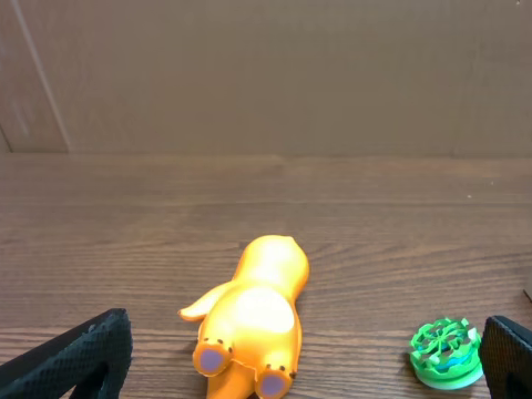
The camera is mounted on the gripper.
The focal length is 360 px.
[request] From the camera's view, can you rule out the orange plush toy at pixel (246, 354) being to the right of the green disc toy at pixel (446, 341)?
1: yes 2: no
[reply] 1: yes
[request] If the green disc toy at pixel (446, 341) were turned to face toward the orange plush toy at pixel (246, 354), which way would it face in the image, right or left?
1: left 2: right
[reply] 1: left
